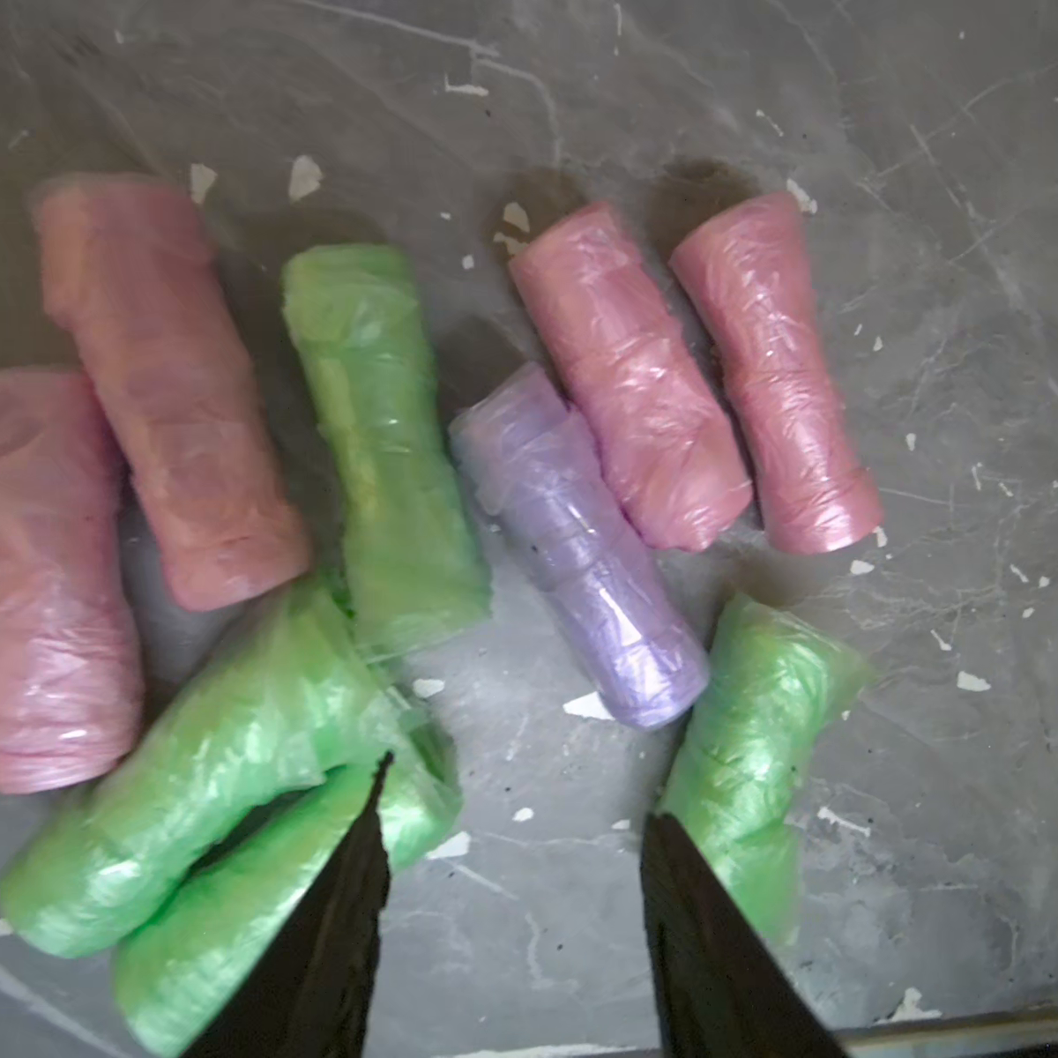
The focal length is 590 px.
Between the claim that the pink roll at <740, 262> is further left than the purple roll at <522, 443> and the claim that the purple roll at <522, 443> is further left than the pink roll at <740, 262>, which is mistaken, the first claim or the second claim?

The first claim

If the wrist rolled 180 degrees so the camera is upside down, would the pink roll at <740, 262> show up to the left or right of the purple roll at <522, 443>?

Left

